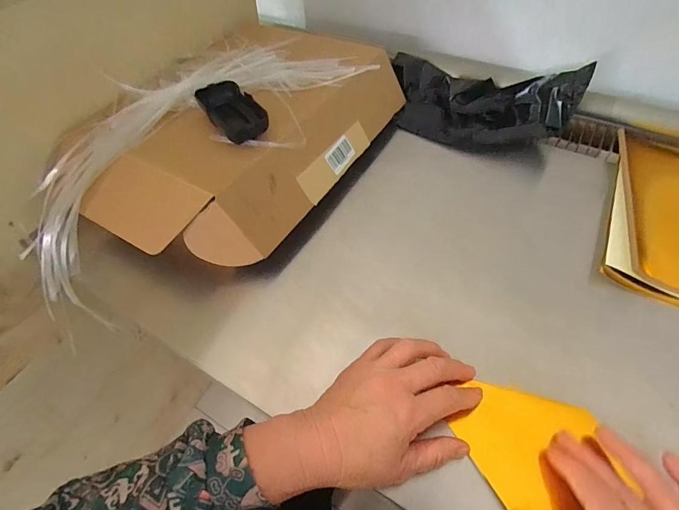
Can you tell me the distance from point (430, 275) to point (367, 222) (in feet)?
0.344

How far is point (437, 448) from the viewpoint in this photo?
0.283 meters

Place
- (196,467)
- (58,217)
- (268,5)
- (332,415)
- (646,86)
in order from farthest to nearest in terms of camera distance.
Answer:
(268,5)
(646,86)
(58,217)
(332,415)
(196,467)

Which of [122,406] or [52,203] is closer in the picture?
[52,203]

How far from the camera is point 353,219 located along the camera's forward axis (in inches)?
18.18

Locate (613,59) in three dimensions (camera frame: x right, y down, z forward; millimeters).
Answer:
(372, -265, 500)

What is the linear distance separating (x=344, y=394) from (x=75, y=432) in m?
0.675

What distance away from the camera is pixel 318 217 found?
0.462m

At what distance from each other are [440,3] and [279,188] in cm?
41.8

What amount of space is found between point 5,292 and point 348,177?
46.8 cm

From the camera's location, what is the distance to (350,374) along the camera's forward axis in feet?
1.022

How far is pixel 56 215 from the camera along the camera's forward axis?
1.330 feet

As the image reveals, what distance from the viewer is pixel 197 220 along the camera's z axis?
36.7cm

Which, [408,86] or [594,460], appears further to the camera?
[408,86]

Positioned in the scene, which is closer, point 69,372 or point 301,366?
point 301,366

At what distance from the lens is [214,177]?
0.373 metres

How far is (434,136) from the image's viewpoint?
0.552 m

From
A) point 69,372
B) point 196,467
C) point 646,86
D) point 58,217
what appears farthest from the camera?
point 69,372

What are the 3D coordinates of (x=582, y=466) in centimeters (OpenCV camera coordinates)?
(17.5, 15.2, 26.5)

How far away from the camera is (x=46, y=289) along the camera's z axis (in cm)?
45.5

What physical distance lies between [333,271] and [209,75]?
28.5 cm

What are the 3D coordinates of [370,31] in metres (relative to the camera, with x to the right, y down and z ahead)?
(0.056, -0.408, 0.673)

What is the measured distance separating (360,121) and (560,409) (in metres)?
0.392
